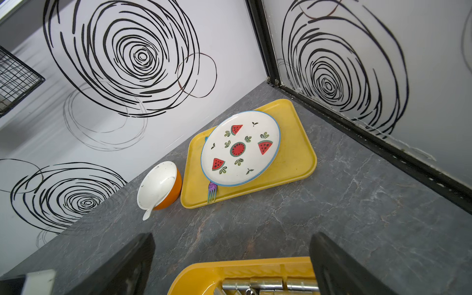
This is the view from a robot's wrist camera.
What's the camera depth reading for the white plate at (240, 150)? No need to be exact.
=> Depth: 40 centimeters.
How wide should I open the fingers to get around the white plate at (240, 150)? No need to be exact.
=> I'd estimate 20 centimeters.
